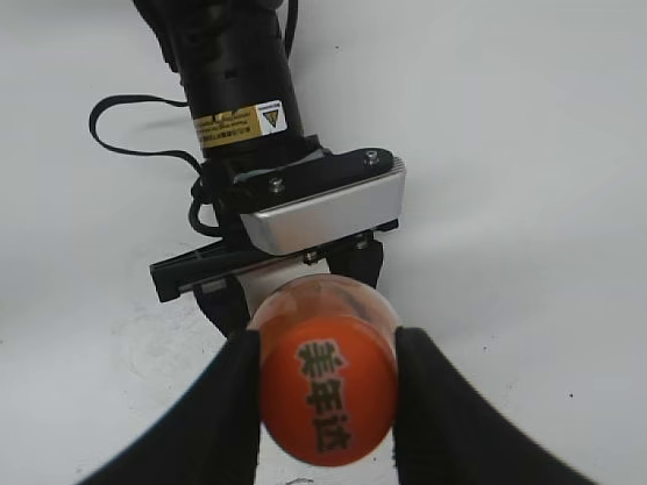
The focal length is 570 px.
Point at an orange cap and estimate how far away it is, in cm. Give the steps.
Pixel: (328, 377)
Edge pixels: (328, 316), (328, 465)
Apparent span = 465 - 316 = 149 px
Real span ≈ 2.8 cm
Distance from the camera = focal length * real span / apparent span = 570 * 2.8 / 149 = 10.7 cm
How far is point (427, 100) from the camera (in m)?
0.40
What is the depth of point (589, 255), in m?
0.40
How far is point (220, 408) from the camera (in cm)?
8.7
